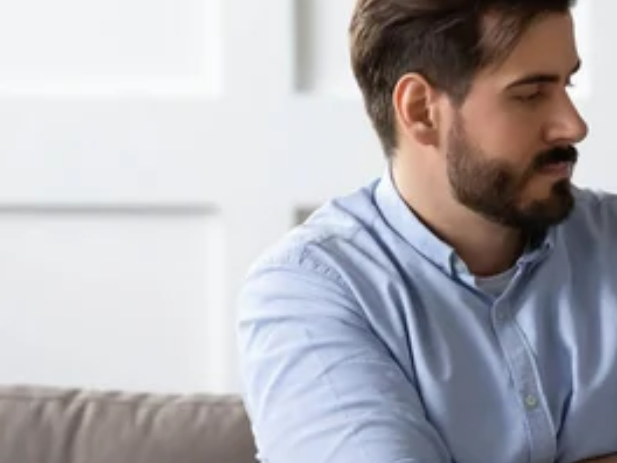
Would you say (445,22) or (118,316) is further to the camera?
(118,316)

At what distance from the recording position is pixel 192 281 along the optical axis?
6333mm

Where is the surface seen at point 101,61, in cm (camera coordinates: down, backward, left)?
(-26, -634, 31)

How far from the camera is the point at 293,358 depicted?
3478 mm

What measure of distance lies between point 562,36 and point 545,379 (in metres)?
0.29

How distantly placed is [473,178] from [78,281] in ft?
9.47

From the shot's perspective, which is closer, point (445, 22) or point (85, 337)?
point (445, 22)

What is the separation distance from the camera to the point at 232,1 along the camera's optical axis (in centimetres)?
623

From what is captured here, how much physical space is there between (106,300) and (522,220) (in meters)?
2.90

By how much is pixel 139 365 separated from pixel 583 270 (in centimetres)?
283

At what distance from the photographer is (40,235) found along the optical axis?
6.37m

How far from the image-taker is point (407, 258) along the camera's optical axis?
3.59 meters

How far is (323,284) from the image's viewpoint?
11.6 ft

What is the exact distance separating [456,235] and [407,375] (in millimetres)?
174

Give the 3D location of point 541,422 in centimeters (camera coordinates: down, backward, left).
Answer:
(16, -348, -19)

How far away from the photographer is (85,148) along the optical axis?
6298 millimetres

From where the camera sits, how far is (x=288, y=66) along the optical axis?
6.19 m

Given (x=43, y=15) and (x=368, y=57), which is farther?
(x=43, y=15)

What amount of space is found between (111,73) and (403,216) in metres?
2.75

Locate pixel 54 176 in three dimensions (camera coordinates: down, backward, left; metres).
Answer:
(-0.08, -6.31, 0.38)

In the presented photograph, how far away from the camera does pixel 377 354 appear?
3.46 metres
